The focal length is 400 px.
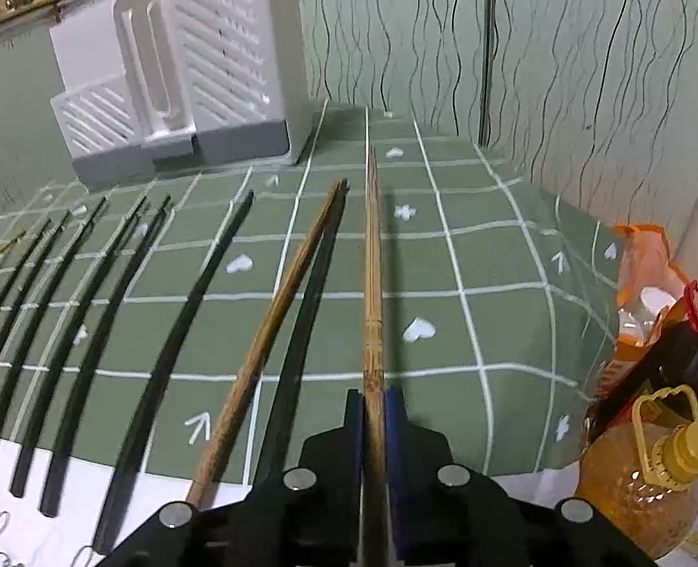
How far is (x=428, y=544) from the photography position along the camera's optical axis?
63 millimetres

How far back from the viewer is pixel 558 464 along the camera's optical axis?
6.94 inches

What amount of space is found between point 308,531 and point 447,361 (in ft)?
0.376

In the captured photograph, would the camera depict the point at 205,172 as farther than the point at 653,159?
No

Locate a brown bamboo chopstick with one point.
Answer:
(371, 268)

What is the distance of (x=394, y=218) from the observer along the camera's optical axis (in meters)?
0.252

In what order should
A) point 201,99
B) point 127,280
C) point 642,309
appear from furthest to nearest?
point 642,309 → point 201,99 → point 127,280

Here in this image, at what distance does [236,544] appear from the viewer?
58 millimetres

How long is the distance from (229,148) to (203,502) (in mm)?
270

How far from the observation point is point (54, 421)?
0.501ft

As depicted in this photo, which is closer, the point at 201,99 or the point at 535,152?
the point at 201,99

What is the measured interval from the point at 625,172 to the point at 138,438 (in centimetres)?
72.2

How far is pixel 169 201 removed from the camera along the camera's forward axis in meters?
0.295

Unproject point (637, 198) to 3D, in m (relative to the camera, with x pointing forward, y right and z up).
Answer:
(0.553, 0.500, 0.158)

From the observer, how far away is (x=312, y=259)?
226 millimetres

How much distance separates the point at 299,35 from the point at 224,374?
281 millimetres

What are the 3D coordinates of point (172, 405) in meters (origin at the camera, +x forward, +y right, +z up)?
(0.161, -0.080, -0.054)

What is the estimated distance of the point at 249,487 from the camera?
132 millimetres
